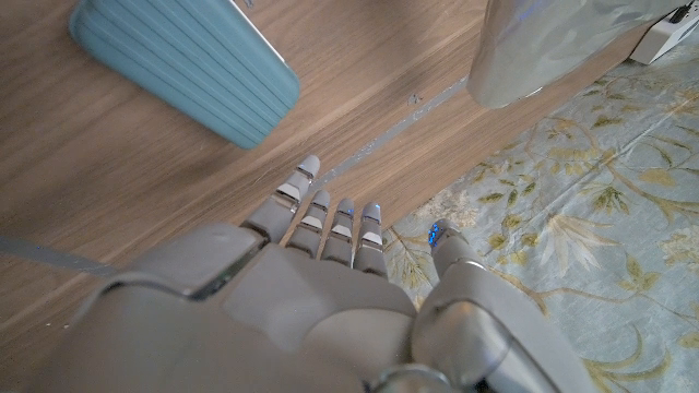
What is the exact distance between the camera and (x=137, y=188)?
232 mm

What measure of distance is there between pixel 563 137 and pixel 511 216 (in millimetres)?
234

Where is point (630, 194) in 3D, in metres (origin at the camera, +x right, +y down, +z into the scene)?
(0.492, -0.017, 0.430)

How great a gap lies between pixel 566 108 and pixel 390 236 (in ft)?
1.744

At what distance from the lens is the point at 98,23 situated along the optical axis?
0.411 feet

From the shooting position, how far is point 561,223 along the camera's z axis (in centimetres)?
45.0

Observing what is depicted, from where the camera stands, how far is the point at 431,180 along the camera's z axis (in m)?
0.528

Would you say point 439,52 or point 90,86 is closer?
point 90,86

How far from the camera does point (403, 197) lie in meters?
0.510

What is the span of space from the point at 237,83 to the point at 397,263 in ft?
1.475

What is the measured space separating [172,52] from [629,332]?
0.614 m

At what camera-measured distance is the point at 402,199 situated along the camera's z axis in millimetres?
514

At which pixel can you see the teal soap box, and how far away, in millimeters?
[179, 66], 150 millimeters

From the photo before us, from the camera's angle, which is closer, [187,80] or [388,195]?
[187,80]

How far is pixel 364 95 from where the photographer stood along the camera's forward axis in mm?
293

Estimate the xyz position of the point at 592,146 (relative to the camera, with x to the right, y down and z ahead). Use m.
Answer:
(0.498, -0.112, 0.506)

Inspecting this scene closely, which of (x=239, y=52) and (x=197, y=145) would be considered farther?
(x=197, y=145)

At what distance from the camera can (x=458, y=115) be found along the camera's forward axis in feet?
1.375
